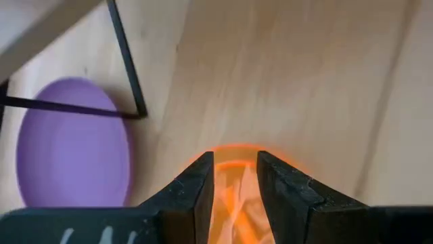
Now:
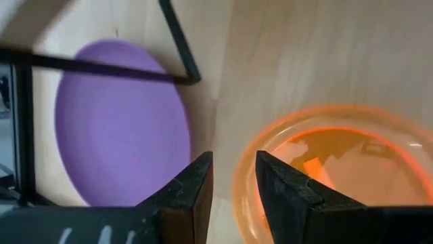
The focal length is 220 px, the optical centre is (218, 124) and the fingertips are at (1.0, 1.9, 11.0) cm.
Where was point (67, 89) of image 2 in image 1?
[31, 123]
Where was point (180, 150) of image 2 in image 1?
[120, 183]
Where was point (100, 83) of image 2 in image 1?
[61, 119]
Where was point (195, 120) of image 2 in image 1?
[140, 152]
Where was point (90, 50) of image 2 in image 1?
[55, 86]
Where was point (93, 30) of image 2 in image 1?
[65, 67]
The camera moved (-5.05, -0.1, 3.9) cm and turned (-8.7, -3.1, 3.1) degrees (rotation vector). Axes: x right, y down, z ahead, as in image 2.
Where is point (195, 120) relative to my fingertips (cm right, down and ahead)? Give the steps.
Same point in image 1: (140, 152)
Lens distortion: small
Without the rotation = (140, 152) rotated by (8.7, 3.1, -3.1) degrees = (154, 122)
Parallax in x = 154 - 195 = -41 px
Pixels from centre = 154 - 218 = -64 px
Depth = (focal length * move right - pixels from centre * move ahead) / parallax = (220 * (-5.05) - (-64) * 3.9) / (-41) = (-1111 - (-249.6)) / (-41) = -861.4 / (-41) = 21.0 cm
Right of the camera = (x - centre x) * depth / focal length = (195 - 218) * 21.0 / 220 = -2.2 cm
Down from the camera = (y - centre y) * depth / focal length = (120 - 124) * 21.0 / 220 = -0.4 cm
Offset = (right, down, depth) - fingertips = (-2.2, -0.4, 21.0) - (1.0, 1.9, 11.0) = (-3.2, -2.3, 10.0) cm
Would closing now pinch that exact spot? no
